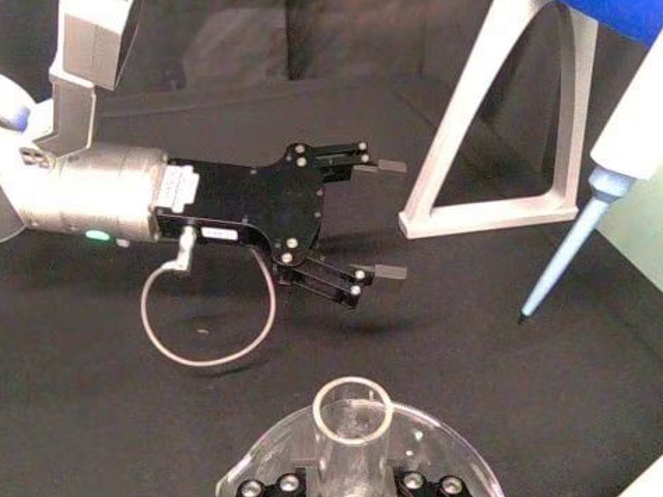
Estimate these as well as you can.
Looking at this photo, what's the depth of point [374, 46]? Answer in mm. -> About 736 mm.
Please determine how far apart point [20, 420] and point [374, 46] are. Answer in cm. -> The distance is about 60.6 cm.
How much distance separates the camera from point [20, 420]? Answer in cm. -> Close to 32.9 cm.
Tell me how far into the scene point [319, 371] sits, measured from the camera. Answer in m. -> 0.371 m or so.
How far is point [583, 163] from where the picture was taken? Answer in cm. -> Roughly 80.6 cm.
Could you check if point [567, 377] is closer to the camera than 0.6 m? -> Yes
